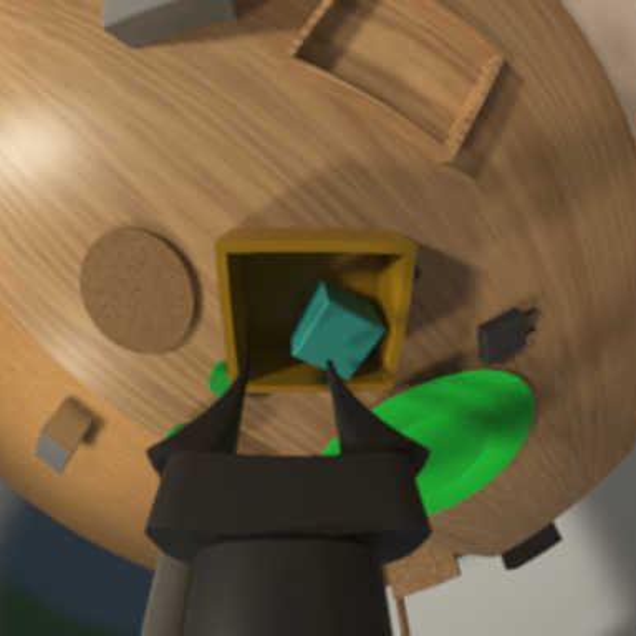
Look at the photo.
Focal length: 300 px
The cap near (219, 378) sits 0.071 m from the gripper's fingertips.
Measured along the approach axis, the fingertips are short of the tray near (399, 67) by 0.049 m.
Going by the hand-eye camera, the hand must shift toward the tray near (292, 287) up.
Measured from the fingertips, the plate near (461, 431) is 0.215 m away.
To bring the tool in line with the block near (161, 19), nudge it left.
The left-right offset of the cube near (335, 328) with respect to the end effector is 0.025 m right.
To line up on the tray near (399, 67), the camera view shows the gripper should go up.
